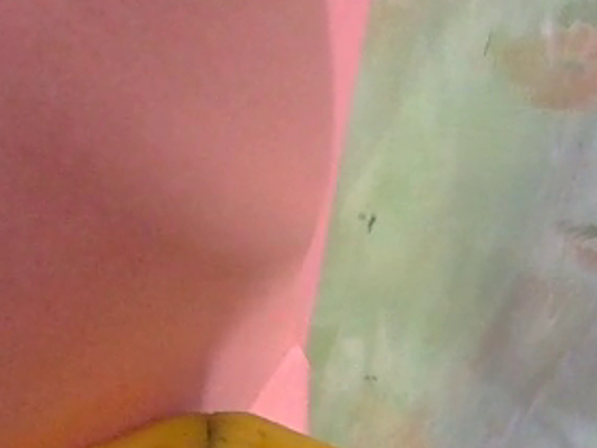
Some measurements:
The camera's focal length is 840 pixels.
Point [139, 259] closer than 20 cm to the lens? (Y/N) Y
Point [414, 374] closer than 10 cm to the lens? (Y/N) N
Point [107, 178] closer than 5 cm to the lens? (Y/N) N
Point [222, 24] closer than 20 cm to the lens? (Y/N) Y
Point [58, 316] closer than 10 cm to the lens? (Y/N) Y
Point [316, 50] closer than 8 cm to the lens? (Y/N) N
